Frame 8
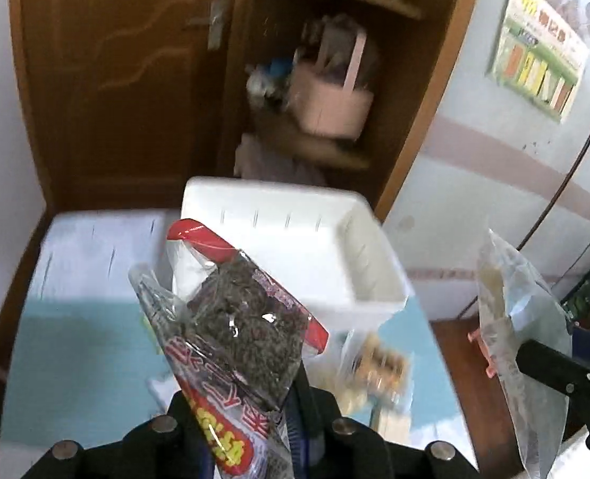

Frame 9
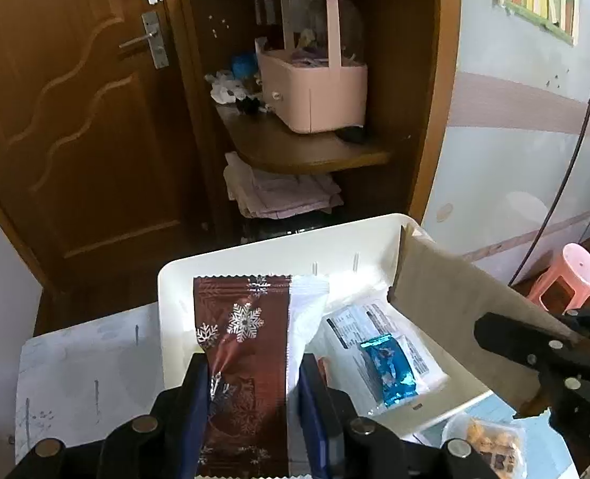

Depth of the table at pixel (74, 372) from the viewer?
roughly 0.318 m

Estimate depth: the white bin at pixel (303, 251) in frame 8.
roughly 0.585 m

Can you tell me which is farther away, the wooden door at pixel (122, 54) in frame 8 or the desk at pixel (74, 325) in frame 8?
the wooden door

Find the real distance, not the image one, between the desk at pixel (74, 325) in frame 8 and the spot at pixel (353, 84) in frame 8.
roughly 0.788 m

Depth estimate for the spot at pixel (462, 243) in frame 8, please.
roughly 1.045 m

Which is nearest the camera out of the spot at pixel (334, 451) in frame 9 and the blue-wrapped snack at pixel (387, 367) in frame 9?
the spot at pixel (334, 451) in frame 9

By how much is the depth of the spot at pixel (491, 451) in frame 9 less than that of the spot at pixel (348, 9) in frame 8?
0.656 m

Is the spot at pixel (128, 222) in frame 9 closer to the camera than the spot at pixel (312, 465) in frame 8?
no

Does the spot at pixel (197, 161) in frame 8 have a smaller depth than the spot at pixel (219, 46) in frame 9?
no

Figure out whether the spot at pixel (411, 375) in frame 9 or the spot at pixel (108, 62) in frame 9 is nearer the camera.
the spot at pixel (411, 375) in frame 9

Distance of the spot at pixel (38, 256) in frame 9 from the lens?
roughly 1.058 m

